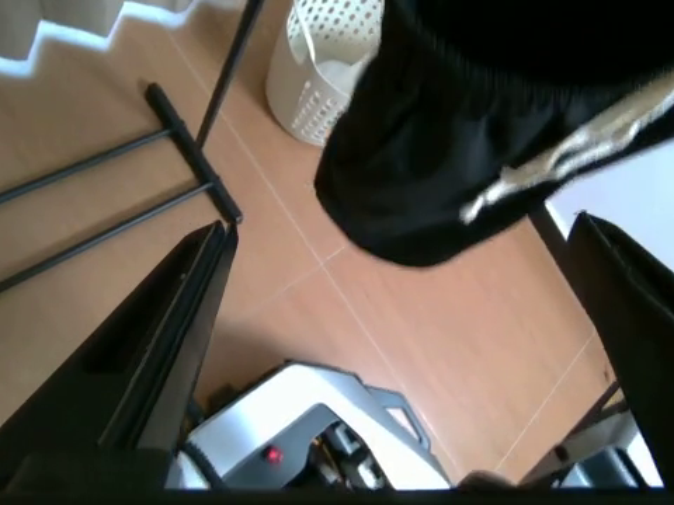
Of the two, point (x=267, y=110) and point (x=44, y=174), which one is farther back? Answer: Point (x=267, y=110).
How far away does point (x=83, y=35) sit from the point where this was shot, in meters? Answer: 1.17 meters.
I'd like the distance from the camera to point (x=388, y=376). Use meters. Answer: 1.27 meters.
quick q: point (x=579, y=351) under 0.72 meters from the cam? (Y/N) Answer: N.
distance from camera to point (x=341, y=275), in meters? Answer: 1.29 meters.
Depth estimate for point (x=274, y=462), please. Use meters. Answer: 0.87 meters.
